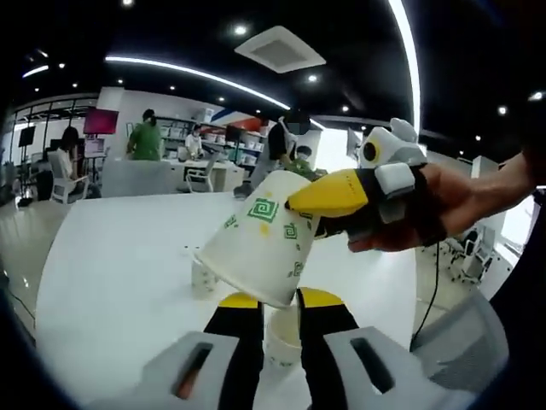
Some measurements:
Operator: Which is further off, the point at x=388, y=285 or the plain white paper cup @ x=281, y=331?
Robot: the point at x=388, y=285
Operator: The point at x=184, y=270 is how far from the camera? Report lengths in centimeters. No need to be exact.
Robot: 38 cm
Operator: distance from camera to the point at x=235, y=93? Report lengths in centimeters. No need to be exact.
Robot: 456 cm
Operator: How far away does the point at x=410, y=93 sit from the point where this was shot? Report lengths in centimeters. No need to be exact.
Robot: 235 cm
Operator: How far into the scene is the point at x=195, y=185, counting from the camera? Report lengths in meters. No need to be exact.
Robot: 2.48 m
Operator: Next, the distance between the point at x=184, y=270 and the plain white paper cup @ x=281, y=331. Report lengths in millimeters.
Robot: 296 mm
